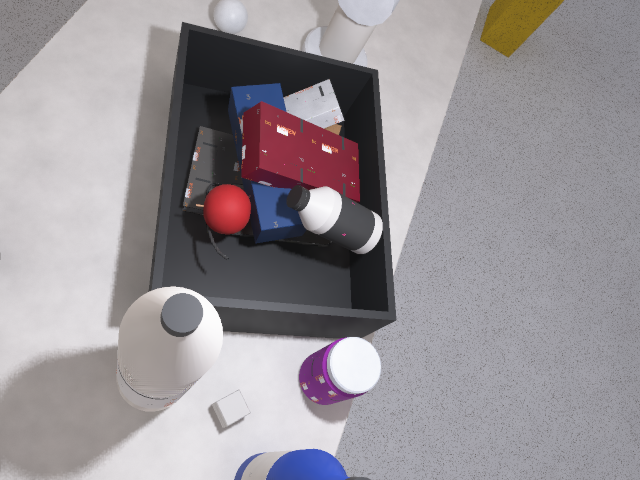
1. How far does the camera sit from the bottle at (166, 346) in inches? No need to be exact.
16
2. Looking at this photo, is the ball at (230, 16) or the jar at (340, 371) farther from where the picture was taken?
ball
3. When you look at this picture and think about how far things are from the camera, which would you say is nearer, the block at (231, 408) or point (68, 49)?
block at (231, 408)
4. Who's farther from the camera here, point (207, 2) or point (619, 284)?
point (619, 284)
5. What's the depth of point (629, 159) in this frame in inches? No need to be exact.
89
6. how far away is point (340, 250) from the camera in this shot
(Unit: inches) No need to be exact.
32
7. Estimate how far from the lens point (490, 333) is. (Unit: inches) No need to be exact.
66
